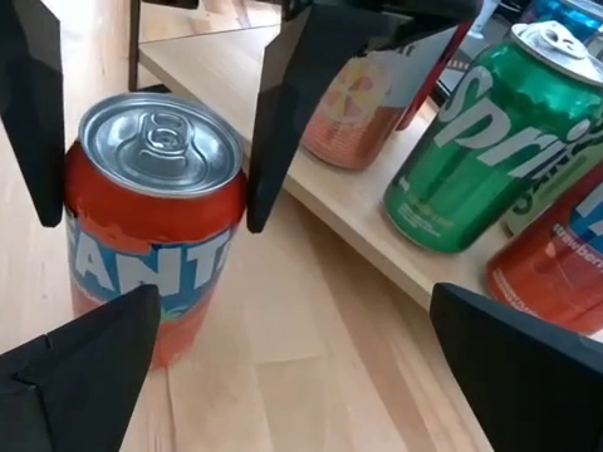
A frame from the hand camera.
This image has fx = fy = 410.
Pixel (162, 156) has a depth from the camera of 124 millimeters.
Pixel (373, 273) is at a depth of 305 millimeters.
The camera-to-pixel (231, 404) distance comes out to 203 millimeters.
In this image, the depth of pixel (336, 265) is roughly 296 millimeters.
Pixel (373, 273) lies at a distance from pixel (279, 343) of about 100 millimeters.
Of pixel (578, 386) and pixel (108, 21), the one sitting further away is pixel (108, 21).
